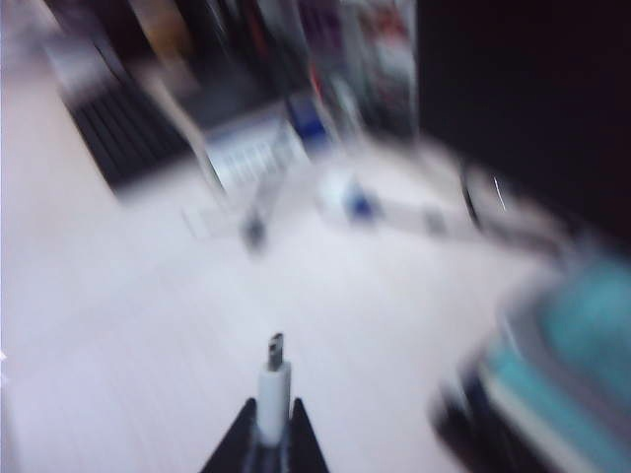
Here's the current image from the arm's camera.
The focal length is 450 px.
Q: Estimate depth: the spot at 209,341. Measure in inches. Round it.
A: 19 in from the camera.
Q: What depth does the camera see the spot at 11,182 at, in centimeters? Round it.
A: Approximately 76 cm.
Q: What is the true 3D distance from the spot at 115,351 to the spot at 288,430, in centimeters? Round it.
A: About 47 cm apart.
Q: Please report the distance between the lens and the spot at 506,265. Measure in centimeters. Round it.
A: It's about 49 cm away.
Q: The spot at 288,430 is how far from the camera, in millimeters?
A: It's roughly 88 mm from the lens.
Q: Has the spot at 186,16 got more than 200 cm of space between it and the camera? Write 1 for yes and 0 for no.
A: 0
